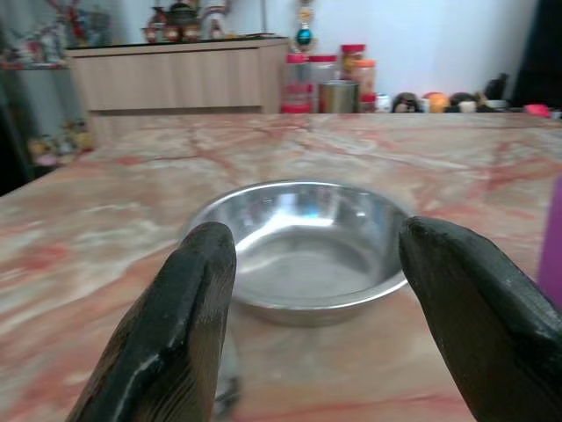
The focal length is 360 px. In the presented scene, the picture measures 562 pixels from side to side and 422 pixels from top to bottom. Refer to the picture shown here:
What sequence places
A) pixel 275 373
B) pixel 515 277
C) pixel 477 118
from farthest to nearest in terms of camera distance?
pixel 477 118 > pixel 275 373 > pixel 515 277

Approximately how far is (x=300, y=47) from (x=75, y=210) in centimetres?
116.9

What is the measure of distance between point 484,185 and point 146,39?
0.92 meters

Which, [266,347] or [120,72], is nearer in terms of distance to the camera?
[266,347]

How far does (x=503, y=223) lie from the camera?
325mm

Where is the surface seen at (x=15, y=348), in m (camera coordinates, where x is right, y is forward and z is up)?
(-0.160, 0.211, -0.084)

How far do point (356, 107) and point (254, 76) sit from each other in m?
0.42

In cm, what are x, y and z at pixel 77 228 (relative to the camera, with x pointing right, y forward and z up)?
(-20.3, 34.8, -2.0)

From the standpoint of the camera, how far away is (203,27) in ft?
3.62

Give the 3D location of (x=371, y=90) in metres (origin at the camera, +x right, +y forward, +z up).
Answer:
(0.320, 1.254, 0.416)

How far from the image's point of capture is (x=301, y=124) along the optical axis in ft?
2.29

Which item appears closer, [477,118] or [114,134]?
[477,118]

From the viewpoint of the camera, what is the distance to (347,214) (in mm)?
275

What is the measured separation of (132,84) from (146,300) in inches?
40.37

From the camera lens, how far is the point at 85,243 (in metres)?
0.32

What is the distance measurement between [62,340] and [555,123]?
0.92 metres

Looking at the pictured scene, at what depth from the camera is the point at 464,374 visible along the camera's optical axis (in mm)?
73

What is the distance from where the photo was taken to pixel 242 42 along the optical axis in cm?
85.3

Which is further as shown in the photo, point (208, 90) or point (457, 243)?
point (208, 90)

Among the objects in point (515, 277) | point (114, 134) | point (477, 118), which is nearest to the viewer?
point (515, 277)

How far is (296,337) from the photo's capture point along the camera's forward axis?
207 mm

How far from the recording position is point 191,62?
35.27 inches

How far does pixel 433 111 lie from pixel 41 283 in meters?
1.33
